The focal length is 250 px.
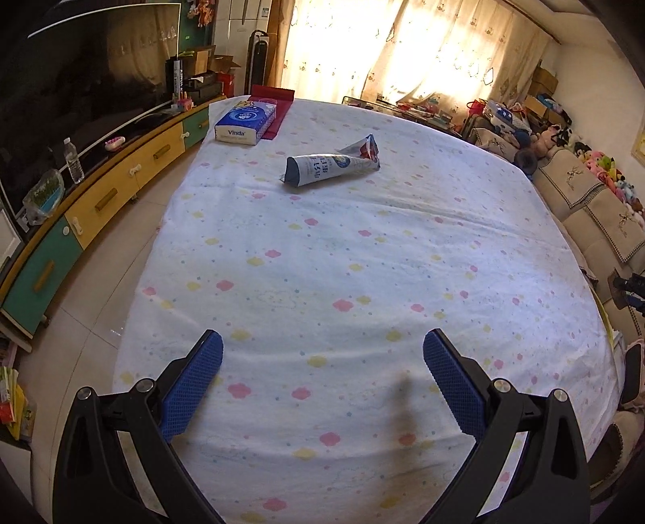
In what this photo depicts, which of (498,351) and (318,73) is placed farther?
(318,73)

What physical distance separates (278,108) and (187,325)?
31.4 centimetres

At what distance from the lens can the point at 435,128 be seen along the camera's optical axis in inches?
80.53

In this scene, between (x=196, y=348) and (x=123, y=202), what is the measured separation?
144.8cm

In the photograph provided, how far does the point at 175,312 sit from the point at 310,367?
0.271ft

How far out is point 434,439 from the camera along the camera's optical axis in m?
0.102

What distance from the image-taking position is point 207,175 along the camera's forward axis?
0.681 ft

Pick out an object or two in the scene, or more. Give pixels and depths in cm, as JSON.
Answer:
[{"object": "crumpled snack bag", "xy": [333, 165], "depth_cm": 21.6}, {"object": "flower-print tablecloth", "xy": [343, 262], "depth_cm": 17.0}, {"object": "blue Vinda tissue pack", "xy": [244, 123], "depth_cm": 23.5}, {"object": "red mat", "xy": [278, 117], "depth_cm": 29.1}]

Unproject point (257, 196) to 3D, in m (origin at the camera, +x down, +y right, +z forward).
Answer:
(-0.058, -0.052, 0.198)

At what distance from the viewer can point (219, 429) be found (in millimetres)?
92

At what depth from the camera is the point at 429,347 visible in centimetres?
10.8

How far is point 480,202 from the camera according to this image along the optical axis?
28.3 centimetres

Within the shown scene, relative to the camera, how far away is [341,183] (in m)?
0.232

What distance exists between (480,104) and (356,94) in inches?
53.75

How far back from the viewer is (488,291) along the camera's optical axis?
0.180 m

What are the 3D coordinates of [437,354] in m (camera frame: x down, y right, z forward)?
(0.040, 0.053, 0.099)

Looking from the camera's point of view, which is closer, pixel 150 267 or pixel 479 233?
pixel 150 267

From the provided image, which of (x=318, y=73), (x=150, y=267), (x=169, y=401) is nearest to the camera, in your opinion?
(x=169, y=401)
